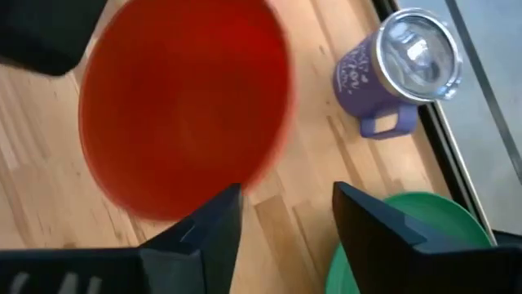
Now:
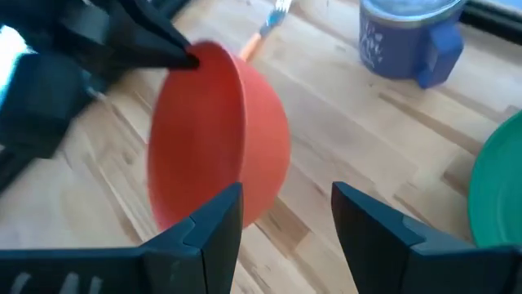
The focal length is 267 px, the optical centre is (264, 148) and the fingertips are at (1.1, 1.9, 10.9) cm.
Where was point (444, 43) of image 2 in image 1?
[402, 122]
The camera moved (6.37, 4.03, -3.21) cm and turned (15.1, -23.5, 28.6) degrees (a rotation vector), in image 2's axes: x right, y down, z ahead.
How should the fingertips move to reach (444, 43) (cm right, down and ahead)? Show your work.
Match in image 1: (402, 122)
Lens distortion: small
With the camera's turn undone = (402, 122) rotated by (-15.1, 23.5, -28.6) degrees = (551, 77)
Shift in x = 551 - 444 = 107 px
Pixels from centre = 551 - 264 = 287 px
Depth = (focal length * move right - pixels from centre * move ahead) / shift = (267 * 6.37 - 287 * (-3.21)) / 107 = (1700.79 - (-921.27)) / 107 = 2622.06 / 107 = 24.5 cm
Right of the camera: about 16.8 cm
Down from the camera: about -9.7 cm
From the fingertips = (right, down, depth) - fingertips = (16.8, -9.7, 24.5) - (1.1, 1.9, 10.9) = (15.7, -11.6, 13.6) cm
Between the fingers? no
